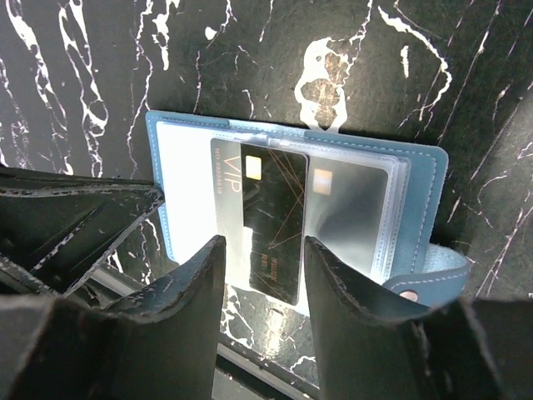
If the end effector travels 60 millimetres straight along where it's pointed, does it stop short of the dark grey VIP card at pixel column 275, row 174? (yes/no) No
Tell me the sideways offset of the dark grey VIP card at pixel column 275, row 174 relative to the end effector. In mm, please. Right 4 millimetres
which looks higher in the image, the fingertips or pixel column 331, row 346 The fingertips
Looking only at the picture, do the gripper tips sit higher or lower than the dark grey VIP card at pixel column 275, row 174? Lower
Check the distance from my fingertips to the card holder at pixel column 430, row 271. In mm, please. Roughly 72 millimetres
